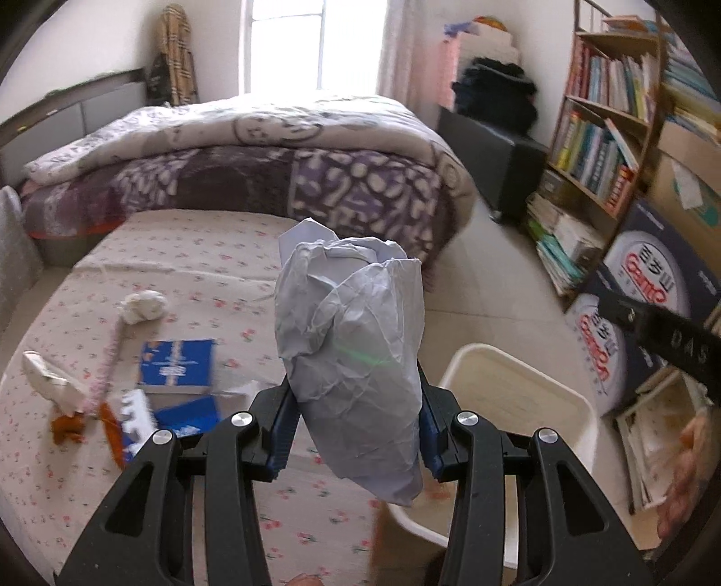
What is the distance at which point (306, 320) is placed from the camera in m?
0.083

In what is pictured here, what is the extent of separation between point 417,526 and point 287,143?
631 mm

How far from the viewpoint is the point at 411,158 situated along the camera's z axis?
49.7 centimetres

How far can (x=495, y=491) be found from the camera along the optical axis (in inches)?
1.82

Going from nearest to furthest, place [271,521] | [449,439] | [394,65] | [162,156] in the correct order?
[449,439] → [271,521] → [162,156] → [394,65]

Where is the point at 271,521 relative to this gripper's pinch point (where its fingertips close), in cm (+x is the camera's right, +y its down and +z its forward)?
(-6.7, 14.4, 3.2)

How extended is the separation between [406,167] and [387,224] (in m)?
0.123

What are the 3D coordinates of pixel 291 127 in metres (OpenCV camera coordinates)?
(-0.133, -0.357, 0.489)

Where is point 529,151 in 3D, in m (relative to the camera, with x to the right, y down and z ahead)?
(0.684, -0.581, 0.822)

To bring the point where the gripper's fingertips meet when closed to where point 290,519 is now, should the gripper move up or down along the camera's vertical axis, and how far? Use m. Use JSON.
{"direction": "down", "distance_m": 0.141}

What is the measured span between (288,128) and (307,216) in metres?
0.207

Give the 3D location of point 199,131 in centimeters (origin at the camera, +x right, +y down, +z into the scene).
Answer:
(-36.9, -39.6, 49.3)

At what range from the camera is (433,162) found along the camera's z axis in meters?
0.494

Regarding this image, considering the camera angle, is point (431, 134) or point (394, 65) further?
point (394, 65)

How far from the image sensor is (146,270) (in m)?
0.339

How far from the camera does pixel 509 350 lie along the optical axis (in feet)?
2.060

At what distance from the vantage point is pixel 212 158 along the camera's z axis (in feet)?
1.562

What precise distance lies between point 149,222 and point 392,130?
0.530 meters

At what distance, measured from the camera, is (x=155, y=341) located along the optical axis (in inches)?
9.74

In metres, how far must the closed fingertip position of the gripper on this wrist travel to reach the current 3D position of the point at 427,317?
0.591

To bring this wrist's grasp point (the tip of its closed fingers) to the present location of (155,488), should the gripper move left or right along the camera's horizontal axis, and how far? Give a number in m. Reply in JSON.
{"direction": "left", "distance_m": 0.048}

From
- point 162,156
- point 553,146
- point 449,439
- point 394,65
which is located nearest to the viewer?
point 449,439

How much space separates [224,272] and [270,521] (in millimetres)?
306

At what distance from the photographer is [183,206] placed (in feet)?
1.591

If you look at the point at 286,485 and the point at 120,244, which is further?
the point at 120,244

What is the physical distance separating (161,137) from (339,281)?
0.771m

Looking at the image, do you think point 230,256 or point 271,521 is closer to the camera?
point 271,521
